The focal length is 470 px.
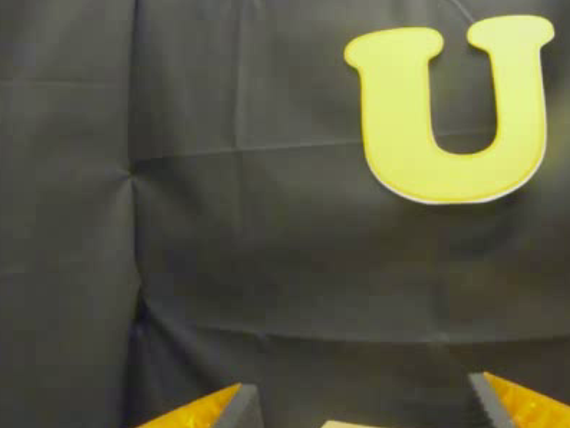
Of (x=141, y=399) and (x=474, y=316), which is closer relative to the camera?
(x=474, y=316)

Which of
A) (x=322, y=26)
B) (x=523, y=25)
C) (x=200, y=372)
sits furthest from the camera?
(x=200, y=372)

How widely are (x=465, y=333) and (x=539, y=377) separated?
163 millimetres

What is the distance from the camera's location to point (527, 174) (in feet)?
2.134

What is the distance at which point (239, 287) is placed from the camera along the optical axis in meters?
0.878

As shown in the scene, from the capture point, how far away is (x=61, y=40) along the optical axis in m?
0.802

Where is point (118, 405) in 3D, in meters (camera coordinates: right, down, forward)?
(-0.395, 0.495, 0.919)

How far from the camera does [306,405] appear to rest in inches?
33.40

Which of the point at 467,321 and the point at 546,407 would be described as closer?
the point at 546,407

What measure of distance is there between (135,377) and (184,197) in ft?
1.639

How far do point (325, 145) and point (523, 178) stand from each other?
344 mm

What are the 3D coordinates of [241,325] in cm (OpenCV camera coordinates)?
(-9.0, 24.9, 88.4)

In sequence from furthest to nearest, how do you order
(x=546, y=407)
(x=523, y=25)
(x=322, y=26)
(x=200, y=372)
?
(x=200, y=372)
(x=322, y=26)
(x=523, y=25)
(x=546, y=407)

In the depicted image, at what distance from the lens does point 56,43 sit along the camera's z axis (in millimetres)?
793

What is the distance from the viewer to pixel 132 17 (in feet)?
3.092

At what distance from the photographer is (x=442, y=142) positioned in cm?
71.1

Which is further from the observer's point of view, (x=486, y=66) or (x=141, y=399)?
(x=141, y=399)

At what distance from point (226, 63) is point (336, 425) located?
81.8cm

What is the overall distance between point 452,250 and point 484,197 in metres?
0.114

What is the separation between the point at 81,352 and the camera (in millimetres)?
856

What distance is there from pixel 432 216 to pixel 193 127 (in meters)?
0.500

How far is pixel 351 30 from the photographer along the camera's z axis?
752mm

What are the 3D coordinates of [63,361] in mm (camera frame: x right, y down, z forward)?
(-460, 341, 818)
